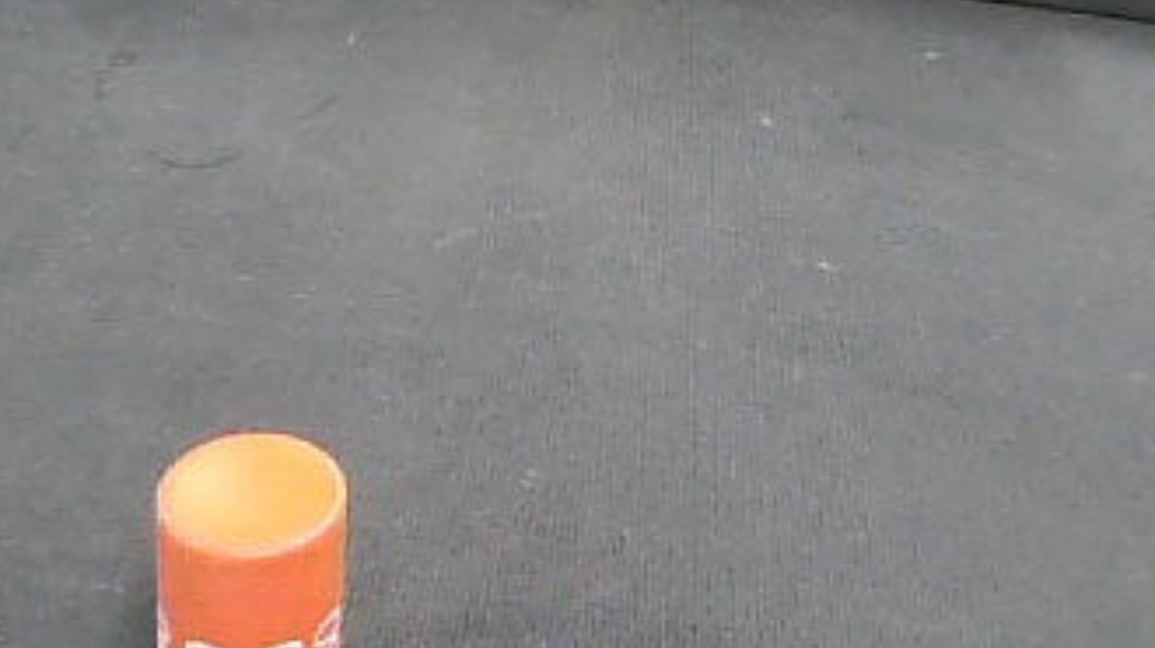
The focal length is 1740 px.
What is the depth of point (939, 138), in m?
0.779
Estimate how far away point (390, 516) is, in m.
0.522
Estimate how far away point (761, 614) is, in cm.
50.6
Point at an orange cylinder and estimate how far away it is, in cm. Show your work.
Location: (253, 506)
Endpoints: (159, 612), (341, 612)
Size in the image = 341 − 159 = 182 px
Real size ≈ 4.2 cm
Depth = focal length × real size ÷ size in the image = 1740 × 4.2 ÷ 182 = 40.2 cm
